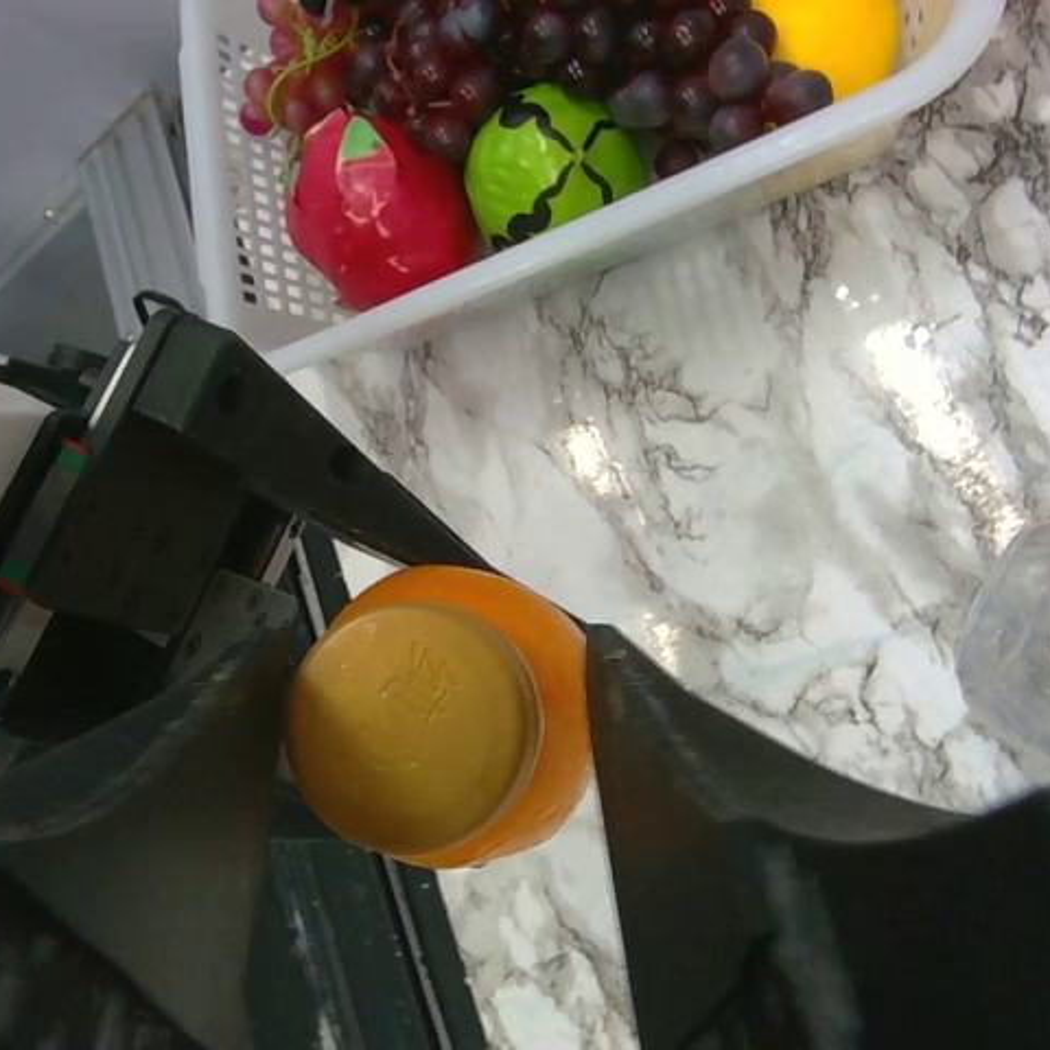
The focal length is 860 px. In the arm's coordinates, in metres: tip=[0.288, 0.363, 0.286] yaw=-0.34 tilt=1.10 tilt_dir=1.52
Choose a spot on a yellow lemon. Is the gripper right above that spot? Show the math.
Yellow lemon: pixel (841, 38)
Going straight down, the gripper lands at: (434, 643)
Gap right in the image ~ 0.060 m
Gap up in the image ~ 0.222 m
Image right, in the arm's axes = (cos(yaw), sin(yaw)) = (cos(-0.34), sin(-0.34)) = (0.943, -0.333)
Image up, in the arm's axes = (-sin(yaw), cos(yaw)) = (0.333, 0.943)
Move = gap right * image right + gap up * image up = 0.060 * (0.943, -0.333) + 0.222 * (0.333, 0.943) = (0.131, 0.189) m
New position = tip + move = (0.288, 0.363) + (0.131, 0.189) = (0.419, 0.552) m
Distance to move = sqrt(0.131**2 + 0.189**2) = 0.230 m
Lined up (within 0.02 m)? 0.230 >= 0.02, so no
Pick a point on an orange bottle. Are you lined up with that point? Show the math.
Orange bottle: pixel (436, 709)
Going straight down, the gripper lands at: (434, 643)
Gap right in the image ~ 0.012 m
Gap up in the image ~ -0.010 m
Image right, in the arm's axes = (cos(yaw), sin(yaw)) = (cos(-0.34), sin(-0.34)) = (0.943, -0.333)
Image up, in the arm's axes = (-sin(yaw), cos(yaw)) = (0.333, 0.943)
Move = gap right * image right + gap up * image up = 0.012 * (0.943, -0.333) + (-0.010) * (0.333, 0.943) = (0.008, -0.013) m
New position = tip + move = (0.288, 0.363) + (0.008, -0.013) = (0.296, 0.350) m
Distance to move = sqrt(0.008**2 + (-0.013)**2) = 0.015 m
Lined up (within 0.02 m)? 0.015 < 0.02, so yes
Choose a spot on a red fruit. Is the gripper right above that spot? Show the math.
Red fruit: pixel (379, 217)
Going straight down, the gripper lands at: (434, 643)
Gap right in the image ~ -0.139 m
Gap up in the image ~ 0.200 m
Image right, in the arm's axes = (cos(yaw), sin(yaw)) = (cos(-0.34), sin(-0.34)) = (0.943, -0.333)
Image up, in the arm's axes = (-sin(yaw), cos(yaw)) = (0.333, 0.943)
Move = gap right * image right + gap up * image up = -0.139 * (0.943, -0.333) + 0.200 * (0.333, 0.943) = (-0.064, 0.235) m
New position = tip + move = (0.288, 0.363) + (-0.064, 0.235) = (0.224, 0.598) m
Distance to move = sqrt((-0.064)**2 + 0.235**2) = 0.244 m
Lined up (within 0.02 m)? 0.244 >= 0.02, so no
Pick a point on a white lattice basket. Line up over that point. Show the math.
White lattice basket: pixel (267, 294)
Going straight down, the gripper lands at: (434, 643)
Gap right in the image ~ -0.221 m
Gap up in the image ~ 0.188 m
Image right, in the arm's axes = (cos(yaw), sin(yaw)) = (cos(-0.34), sin(-0.34)) = (0.943, -0.333)
Image up, in the arm's axes = (-sin(yaw), cos(yaw)) = (0.333, 0.943)
Move = gap right * image right + gap up * image up = -0.221 * (0.943, -0.333) + 0.188 * (0.333, 0.943) = (-0.146, 0.251) m
New position = tip + move = (0.288, 0.363) + (-0.146, 0.251) = (0.142, 0.614) m
Distance to move = sqrt((-0.146)**2 + 0.251**2) = 0.290 m
Lined up already (within 0.02 m)? 0.290 >= 0.02, so no
